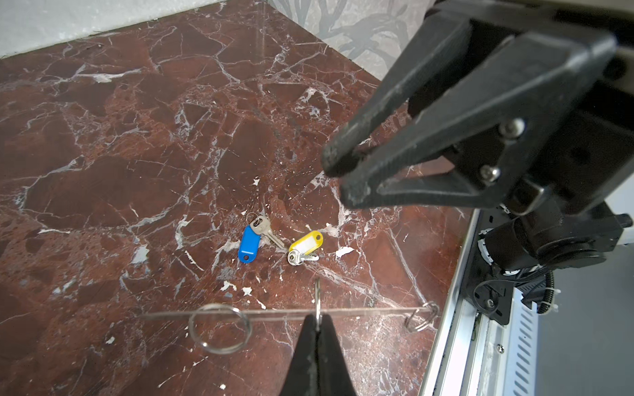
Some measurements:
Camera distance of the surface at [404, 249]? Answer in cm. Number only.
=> 34.2
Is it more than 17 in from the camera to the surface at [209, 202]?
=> no
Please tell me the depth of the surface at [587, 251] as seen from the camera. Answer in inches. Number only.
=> 9.5
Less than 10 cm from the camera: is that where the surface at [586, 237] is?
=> no
